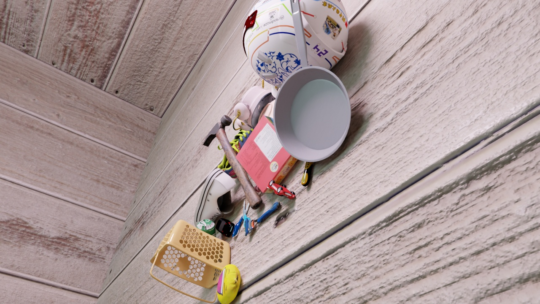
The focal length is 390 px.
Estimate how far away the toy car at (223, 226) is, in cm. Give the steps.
Endpoints: (216, 223), (233, 230)
Physical span ~ 5.4 cm
Span in pixels = sqrt((233 - 216)**2 + (230 - 223)**2) = 18 px
Distance from the camera = focal length * physical span / span in pixels = 390 * 5.4 / 18 = 117.0 cm
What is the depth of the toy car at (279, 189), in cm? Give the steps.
Endpoints: (268, 184), (295, 197)
Physical span ~ 7.1 cm
Span in pixels = sqrt((295 - 268)**2 + (197 - 184)**2) = 30 px
Distance from the camera = focal length * physical span / span in pixels = 390 * 7.1 / 30 = 92.3 cm
